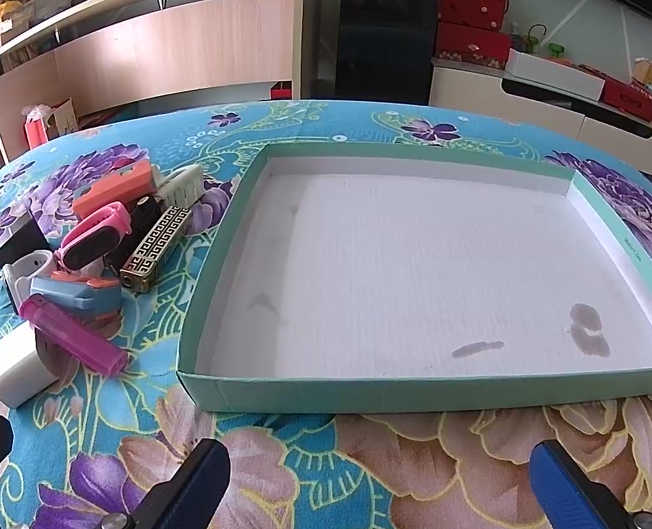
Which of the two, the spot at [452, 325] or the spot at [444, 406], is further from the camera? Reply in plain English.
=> The spot at [452, 325] is further away.
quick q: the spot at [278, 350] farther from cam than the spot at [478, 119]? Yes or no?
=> no
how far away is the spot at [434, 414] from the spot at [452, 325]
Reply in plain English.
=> 0.055 metres
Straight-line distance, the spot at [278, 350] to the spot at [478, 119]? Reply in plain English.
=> Roughly 0.416 metres in a straight line.
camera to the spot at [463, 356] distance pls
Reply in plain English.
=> 0.180 metres, roughly.
